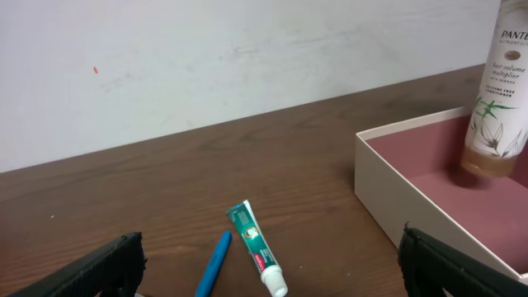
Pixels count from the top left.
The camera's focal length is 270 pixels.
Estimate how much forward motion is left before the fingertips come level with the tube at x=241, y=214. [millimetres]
192 mm
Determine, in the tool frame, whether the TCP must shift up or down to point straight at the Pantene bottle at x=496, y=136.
Down
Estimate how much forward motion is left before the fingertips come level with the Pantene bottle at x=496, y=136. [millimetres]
185 mm
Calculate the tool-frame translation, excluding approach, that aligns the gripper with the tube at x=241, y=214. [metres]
Left by 0.030 m, down by 0.148 m
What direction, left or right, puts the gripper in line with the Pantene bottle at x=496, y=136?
Right
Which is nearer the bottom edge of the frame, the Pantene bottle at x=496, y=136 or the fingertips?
The fingertips
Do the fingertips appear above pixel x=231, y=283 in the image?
Yes
